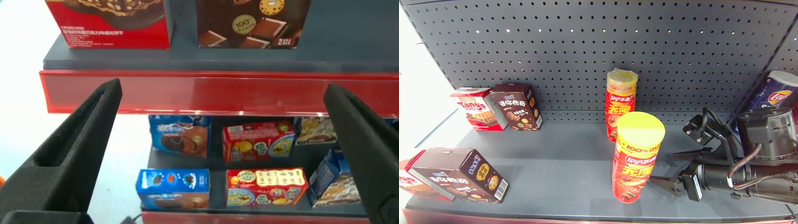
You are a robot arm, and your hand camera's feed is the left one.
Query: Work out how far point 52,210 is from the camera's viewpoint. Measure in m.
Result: The camera is 0.071 m from point 52,210.
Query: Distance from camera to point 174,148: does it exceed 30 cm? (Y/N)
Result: Y
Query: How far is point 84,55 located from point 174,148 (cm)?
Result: They're about 39.2 cm apart.
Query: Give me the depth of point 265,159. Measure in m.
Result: It's roughly 0.592 m from the lens.
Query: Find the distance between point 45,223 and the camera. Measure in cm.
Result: Estimated at 6.4 cm.
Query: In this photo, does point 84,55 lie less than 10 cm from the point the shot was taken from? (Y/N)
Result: N
